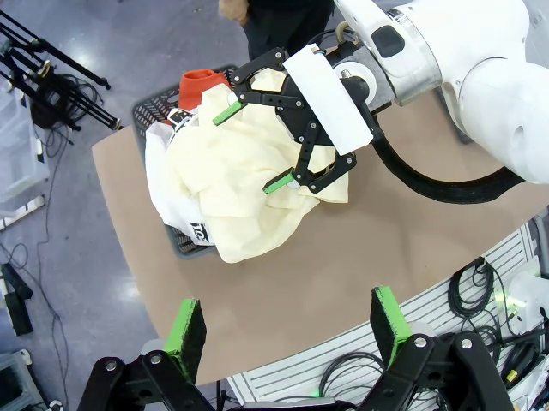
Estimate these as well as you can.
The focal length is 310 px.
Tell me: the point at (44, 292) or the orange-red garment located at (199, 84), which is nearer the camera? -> the orange-red garment located at (199, 84)
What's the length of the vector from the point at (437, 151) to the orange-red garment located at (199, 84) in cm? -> about 53 cm
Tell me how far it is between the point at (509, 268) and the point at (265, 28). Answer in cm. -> about 113 cm
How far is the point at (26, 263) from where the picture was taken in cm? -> about 145 cm
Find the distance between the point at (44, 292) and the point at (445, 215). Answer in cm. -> about 200 cm
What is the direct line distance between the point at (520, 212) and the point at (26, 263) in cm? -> about 234 cm
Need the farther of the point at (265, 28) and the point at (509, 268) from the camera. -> the point at (265, 28)
